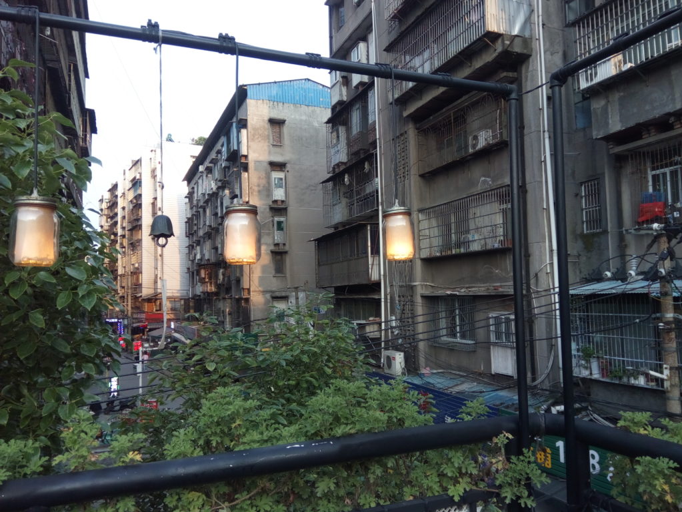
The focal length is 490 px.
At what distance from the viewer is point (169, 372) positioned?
380 centimetres

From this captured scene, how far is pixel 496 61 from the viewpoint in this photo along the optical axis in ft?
40.3

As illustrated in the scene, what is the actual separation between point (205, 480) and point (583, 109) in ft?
41.5

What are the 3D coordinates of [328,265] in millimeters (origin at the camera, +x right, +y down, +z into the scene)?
(-561, 413, 21766)

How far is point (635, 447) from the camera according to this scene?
2.29m

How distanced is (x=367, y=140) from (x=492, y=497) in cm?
1762

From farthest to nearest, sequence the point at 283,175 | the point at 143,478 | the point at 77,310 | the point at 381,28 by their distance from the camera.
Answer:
1. the point at 283,175
2. the point at 381,28
3. the point at 77,310
4. the point at 143,478

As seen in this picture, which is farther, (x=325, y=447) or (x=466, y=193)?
(x=466, y=193)

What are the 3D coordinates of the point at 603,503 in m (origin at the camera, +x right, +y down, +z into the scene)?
(1.37, 1.29, 2.57)

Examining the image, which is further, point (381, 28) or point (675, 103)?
point (381, 28)

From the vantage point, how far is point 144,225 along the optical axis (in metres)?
44.5

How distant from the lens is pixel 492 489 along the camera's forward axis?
8.79 feet

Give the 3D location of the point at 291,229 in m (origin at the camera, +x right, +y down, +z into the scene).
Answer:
(-2.93, -1.56, 28.80)

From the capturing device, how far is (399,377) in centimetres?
320

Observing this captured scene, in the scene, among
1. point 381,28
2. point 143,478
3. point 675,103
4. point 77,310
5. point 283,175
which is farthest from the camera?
point 283,175

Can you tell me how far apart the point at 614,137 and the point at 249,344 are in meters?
9.62

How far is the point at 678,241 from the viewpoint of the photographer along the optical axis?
327 inches

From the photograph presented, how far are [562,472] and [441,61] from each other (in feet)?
35.0

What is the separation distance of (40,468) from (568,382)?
2.98 metres

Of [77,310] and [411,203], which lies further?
[411,203]

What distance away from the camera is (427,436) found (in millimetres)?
2483

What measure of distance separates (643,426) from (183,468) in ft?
7.61

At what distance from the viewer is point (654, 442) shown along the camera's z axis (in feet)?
7.38
